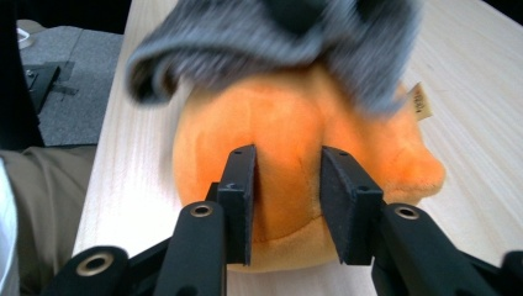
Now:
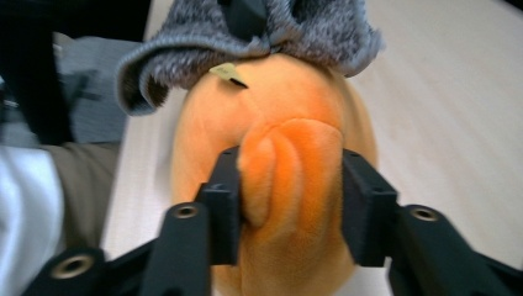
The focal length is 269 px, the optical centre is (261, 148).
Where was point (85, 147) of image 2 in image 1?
[53, 154]
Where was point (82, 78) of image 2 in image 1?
[55, 69]
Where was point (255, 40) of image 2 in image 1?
moved
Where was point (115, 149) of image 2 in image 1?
[89, 157]
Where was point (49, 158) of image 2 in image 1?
[7, 169]
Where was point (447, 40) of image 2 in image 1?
[449, 45]
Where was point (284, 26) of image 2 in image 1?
moved
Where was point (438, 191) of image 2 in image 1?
[459, 215]
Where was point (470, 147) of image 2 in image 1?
[486, 163]
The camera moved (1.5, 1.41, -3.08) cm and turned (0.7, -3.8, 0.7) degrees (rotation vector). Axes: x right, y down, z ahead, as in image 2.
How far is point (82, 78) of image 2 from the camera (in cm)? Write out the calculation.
In image 1: (55, 69)
Lens distortion: small
Without the rotation = (55, 69) rotated by (-0.7, 3.8, -0.7) degrees = (82, 78)
Parallax in x = 82 - 82 = 0 px, too small to triangulate
Depth by eye ~ 125.4 cm
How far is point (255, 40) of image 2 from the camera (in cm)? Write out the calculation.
In image 1: it moved, so can't triangulate
Depth by eye ~ 11.4 cm
